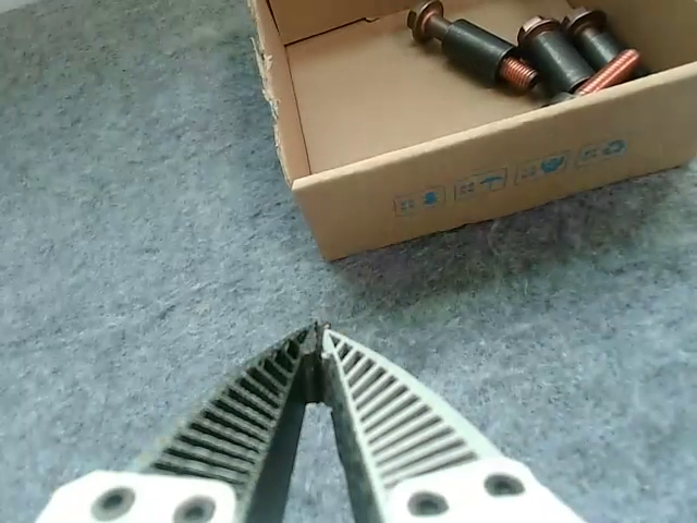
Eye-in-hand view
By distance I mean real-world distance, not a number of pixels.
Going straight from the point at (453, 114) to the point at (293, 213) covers 8.7 centimetres.
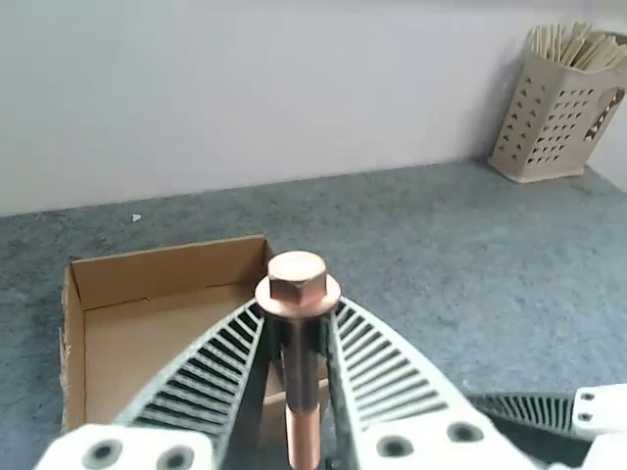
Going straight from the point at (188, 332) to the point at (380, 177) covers 33.6 centimetres.
